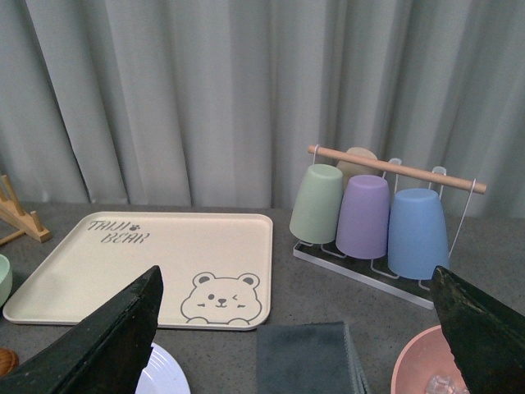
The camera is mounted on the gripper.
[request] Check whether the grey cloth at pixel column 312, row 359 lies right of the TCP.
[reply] yes
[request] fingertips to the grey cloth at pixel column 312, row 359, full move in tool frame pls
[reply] right 5.1 cm; down 28.7 cm; forward 16.5 cm
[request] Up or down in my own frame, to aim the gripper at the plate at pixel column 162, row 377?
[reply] down
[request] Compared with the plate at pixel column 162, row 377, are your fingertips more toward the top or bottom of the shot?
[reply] top
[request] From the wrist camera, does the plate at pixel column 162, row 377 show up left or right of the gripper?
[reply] left
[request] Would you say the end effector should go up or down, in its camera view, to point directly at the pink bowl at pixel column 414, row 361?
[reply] down
